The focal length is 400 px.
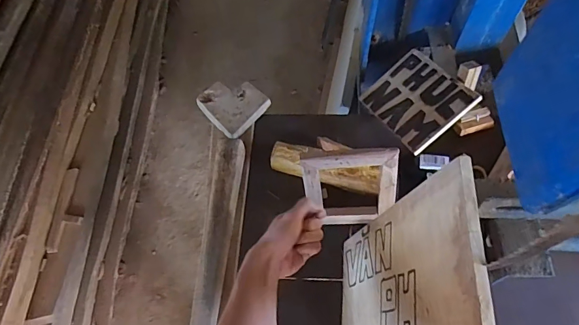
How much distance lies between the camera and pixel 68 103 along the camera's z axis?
1.354 metres

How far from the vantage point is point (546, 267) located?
419mm

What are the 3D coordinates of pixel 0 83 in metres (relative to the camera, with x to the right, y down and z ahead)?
(-0.845, -0.231, 1.174)

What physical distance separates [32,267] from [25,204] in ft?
0.614

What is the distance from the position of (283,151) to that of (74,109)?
0.970 m

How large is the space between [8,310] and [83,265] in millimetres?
216

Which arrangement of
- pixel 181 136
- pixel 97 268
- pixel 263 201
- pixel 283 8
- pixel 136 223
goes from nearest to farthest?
pixel 263 201
pixel 97 268
pixel 136 223
pixel 181 136
pixel 283 8

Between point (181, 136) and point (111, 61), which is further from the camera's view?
point (181, 136)

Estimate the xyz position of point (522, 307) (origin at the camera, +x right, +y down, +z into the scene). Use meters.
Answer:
(0.359, 0.224, 0.617)

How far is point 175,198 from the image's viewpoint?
4.973 ft

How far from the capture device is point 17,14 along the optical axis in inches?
48.49

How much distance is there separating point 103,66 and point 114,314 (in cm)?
87.3

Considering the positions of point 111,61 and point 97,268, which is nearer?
point 97,268

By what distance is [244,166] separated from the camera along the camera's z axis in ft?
2.428

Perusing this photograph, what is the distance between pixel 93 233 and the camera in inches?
51.70

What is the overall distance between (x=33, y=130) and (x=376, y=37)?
41.76 inches

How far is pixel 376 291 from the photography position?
52.5 centimetres

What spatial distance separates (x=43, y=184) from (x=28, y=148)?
0.386ft

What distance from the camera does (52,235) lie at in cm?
121.4

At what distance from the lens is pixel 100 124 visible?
140.0 cm

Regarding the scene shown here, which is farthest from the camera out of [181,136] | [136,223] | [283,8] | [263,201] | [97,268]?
[283,8]

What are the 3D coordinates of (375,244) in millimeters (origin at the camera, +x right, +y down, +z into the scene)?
(118, 113, 552)
